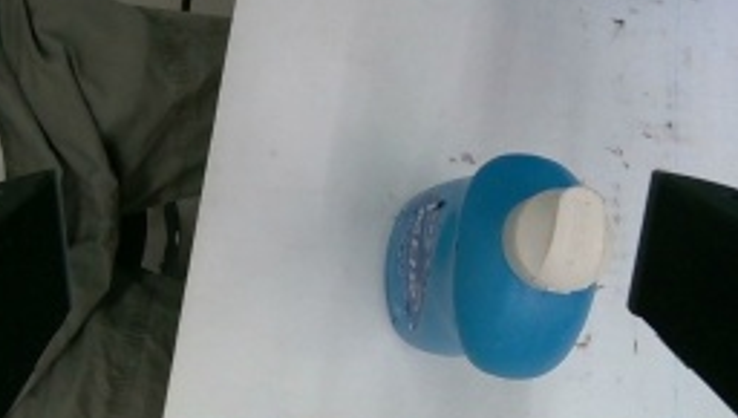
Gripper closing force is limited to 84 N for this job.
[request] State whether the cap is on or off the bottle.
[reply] The cap is on the bottle.
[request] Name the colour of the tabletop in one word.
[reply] White
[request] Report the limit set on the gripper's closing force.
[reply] The gripper's closing force is limited to 84 N.
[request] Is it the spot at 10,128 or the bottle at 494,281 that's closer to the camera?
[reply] the bottle at 494,281
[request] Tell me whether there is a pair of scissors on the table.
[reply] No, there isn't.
